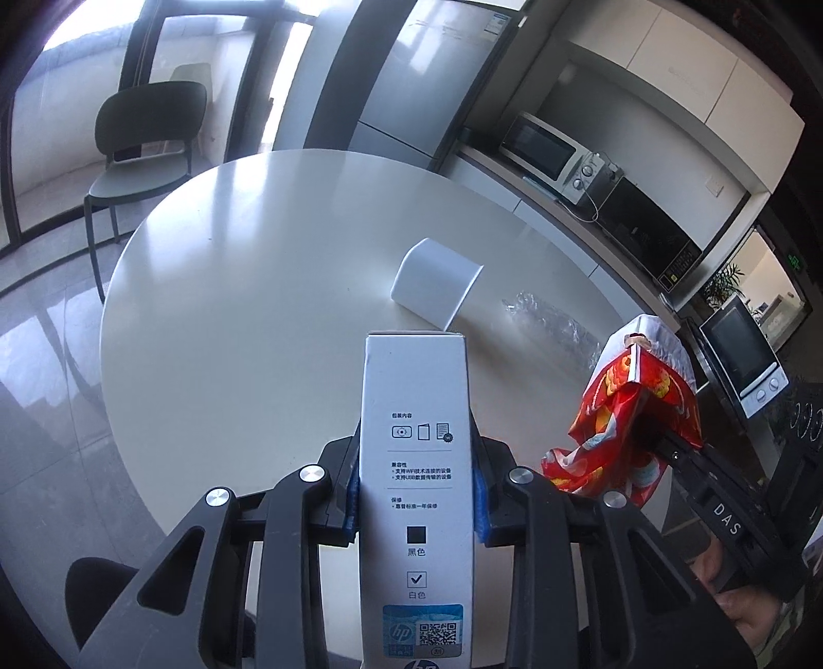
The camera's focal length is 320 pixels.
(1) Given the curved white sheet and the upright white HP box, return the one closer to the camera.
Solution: The upright white HP box
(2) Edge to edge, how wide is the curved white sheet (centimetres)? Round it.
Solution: 6 centimetres
